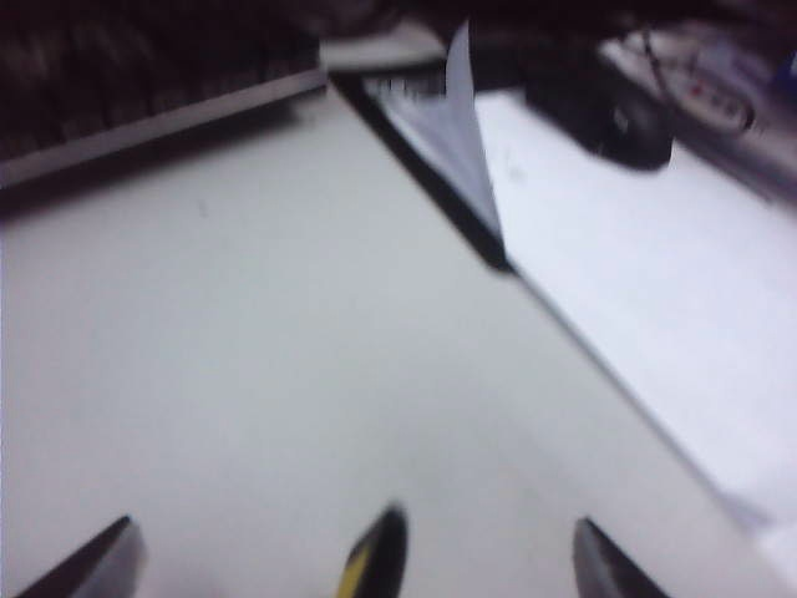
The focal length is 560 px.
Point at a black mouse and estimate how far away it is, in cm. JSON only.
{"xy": [618, 123], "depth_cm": 36.3}
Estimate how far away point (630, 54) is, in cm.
48.3
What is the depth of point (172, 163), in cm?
26.2
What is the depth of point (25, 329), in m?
0.184
